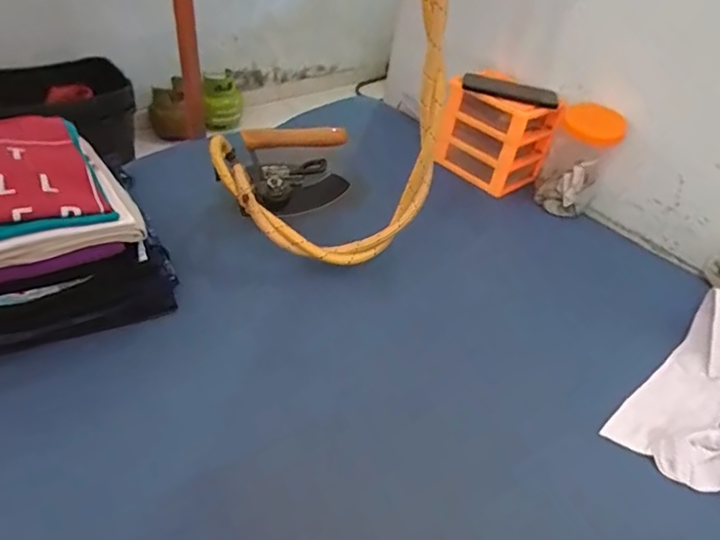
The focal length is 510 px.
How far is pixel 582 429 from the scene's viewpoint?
574 millimetres

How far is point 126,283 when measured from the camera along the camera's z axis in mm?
632

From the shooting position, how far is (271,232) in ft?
2.383

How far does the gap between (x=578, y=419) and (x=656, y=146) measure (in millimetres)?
511

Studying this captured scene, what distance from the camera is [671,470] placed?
1.771 feet

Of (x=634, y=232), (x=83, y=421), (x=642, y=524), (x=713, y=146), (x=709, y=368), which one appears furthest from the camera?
(x=634, y=232)

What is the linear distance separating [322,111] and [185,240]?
54.3 cm

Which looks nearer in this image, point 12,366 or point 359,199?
point 12,366

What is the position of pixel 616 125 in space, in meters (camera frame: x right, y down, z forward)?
(0.408, -0.230, 0.812)

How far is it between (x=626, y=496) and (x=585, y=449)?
5.6 cm

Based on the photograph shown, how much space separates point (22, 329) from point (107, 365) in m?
0.099

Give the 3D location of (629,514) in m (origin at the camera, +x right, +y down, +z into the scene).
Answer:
(0.275, 0.250, 0.524)

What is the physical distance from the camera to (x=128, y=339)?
0.627 m

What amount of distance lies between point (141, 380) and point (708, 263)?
85.7 cm

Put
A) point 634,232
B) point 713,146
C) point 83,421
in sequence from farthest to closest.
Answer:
point 634,232 → point 713,146 → point 83,421

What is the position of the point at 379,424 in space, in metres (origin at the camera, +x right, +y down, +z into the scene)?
(0.023, 0.180, 0.592)

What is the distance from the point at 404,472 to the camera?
548 mm

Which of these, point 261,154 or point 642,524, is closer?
point 642,524

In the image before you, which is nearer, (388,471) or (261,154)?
(388,471)

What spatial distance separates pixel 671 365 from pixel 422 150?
1.372 feet

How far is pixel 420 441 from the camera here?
0.562m

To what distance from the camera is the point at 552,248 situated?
0.968 metres

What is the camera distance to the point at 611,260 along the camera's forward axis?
935 millimetres
